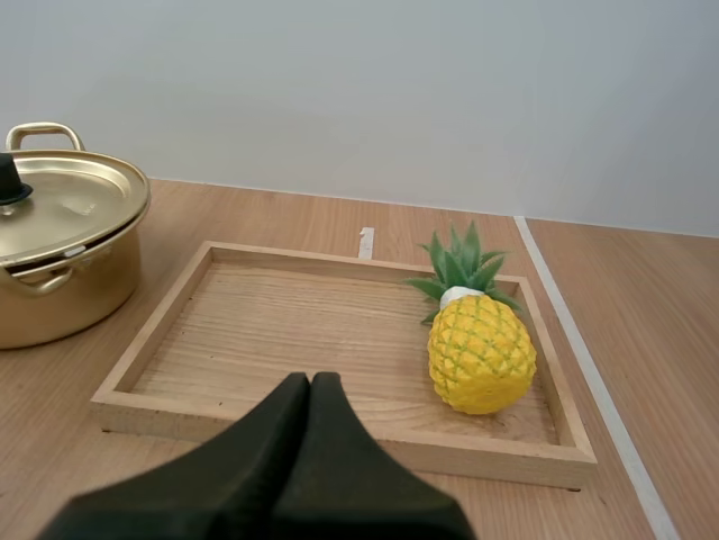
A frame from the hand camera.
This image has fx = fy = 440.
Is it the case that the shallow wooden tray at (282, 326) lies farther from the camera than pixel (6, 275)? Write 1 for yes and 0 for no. 1
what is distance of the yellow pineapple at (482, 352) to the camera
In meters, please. About 0.221 m
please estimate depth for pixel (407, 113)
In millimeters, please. About 424 mm
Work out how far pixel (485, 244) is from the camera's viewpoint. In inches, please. About 16.8 in
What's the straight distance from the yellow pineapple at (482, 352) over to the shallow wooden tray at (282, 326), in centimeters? About 14.0 cm
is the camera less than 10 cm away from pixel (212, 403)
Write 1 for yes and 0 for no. 0
